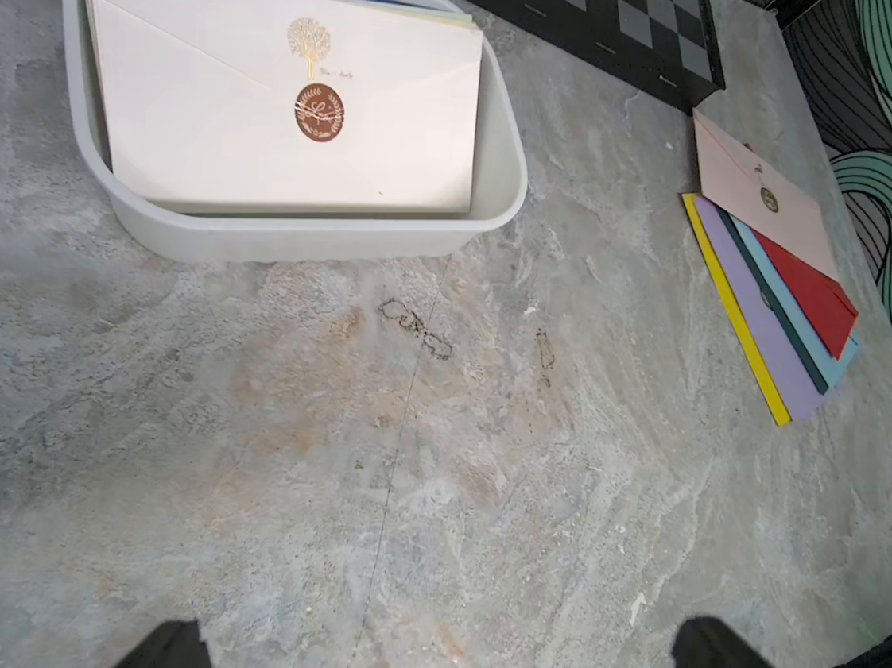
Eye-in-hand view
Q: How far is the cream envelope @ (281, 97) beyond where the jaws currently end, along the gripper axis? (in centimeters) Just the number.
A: 25.6
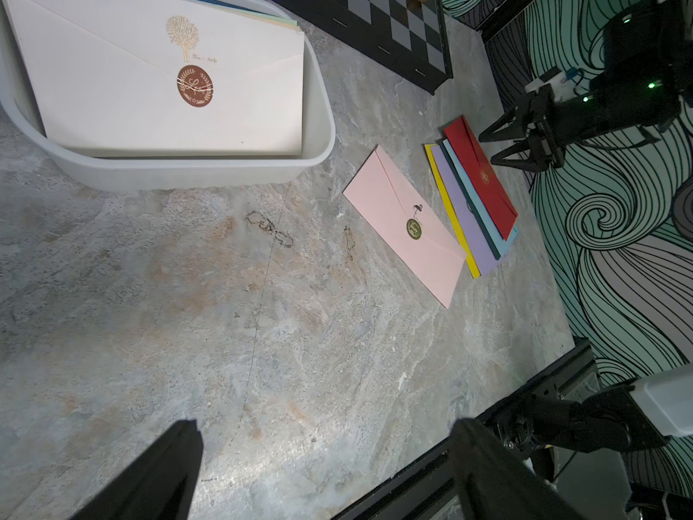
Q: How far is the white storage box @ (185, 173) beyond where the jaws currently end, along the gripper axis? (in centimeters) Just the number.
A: 17.9
